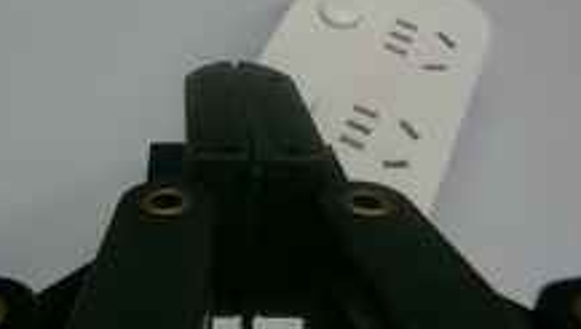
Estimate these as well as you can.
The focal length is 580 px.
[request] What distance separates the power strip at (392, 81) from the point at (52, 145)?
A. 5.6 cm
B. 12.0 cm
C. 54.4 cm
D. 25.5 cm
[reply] B
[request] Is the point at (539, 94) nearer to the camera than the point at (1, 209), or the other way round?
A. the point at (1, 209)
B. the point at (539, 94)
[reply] A
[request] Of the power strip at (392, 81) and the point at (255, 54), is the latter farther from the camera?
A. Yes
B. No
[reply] A
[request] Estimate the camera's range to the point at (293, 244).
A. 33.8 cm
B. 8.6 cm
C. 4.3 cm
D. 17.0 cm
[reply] B
